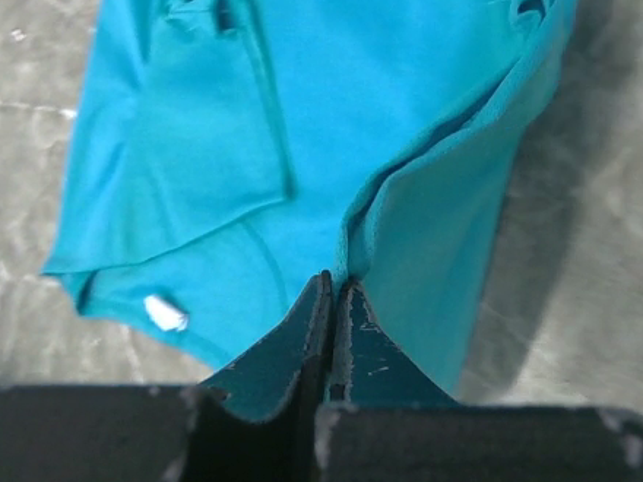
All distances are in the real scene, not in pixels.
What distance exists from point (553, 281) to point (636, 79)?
0.097 metres

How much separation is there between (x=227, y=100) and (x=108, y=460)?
336mm

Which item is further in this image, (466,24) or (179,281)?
(179,281)

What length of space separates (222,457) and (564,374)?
0.806 feet

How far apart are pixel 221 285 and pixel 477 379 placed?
0.162m

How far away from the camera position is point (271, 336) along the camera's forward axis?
0.338 feet

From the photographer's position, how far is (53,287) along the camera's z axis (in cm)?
44.1

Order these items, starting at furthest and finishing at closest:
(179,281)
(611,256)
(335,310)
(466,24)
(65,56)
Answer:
(65,56), (179,281), (466,24), (611,256), (335,310)

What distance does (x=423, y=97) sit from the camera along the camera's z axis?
0.940 ft

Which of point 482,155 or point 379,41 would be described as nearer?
point 482,155

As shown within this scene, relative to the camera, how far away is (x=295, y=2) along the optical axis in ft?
1.077

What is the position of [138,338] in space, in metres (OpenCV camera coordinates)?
(-0.122, 0.065, 0.394)

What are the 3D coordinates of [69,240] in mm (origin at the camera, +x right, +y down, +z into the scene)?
(-179, -1, 421)

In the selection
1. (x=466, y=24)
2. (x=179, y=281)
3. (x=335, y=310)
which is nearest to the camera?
(x=335, y=310)

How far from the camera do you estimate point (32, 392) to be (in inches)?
1.41

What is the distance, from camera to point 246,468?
4.9 centimetres

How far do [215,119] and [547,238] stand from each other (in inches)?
8.19

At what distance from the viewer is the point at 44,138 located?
0.449m

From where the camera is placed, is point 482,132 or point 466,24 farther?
point 466,24

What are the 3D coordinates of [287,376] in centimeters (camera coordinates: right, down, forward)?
(-0.5, 2.0, 8.5)

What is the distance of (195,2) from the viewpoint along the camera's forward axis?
34.6 cm

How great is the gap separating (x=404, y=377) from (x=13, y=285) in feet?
1.503

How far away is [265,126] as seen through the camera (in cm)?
33.6
